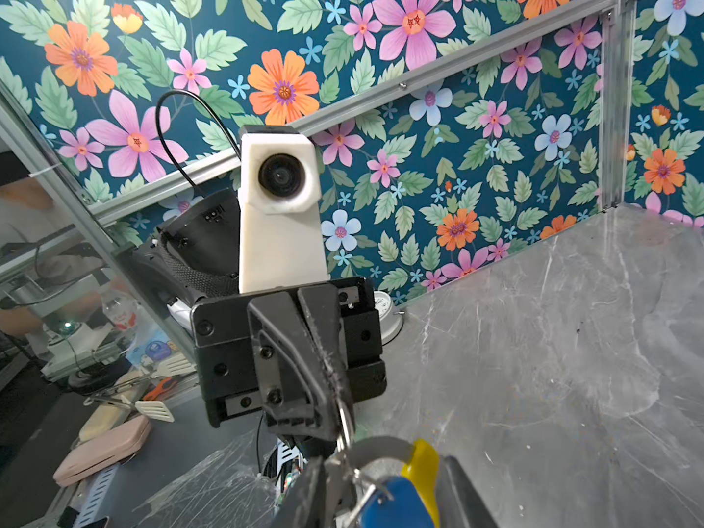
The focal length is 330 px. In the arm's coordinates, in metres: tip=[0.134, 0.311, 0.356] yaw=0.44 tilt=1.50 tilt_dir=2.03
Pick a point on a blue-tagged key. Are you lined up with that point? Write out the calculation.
Blue-tagged key: pixel (397, 523)
Where the gripper would land, going straight down: (394, 506)
Offset right in the image ≈ -0.001 m
Offset up in the image ≈ -0.002 m
Image right, in the arm's axes = (cos(yaw), sin(yaw)) = (cos(0.44), sin(0.44)) = (0.905, 0.426)
Image up, in the arm's axes = (-sin(yaw), cos(yaw)) = (-0.426, 0.905)
Move = offset right * image right + offset up * image up = -0.001 * (0.905, 0.426) + (-0.002) * (-0.426, 0.905) = (0.000, -0.002) m
New position = tip + move = (0.134, 0.311) + (0.000, -0.002) = (0.134, 0.309) m
Distance to move = sqrt(0.000^2 + (-0.002)^2) = 0.002 m
Lined up (within 0.02 m)? 0.002 < 0.02, so yes
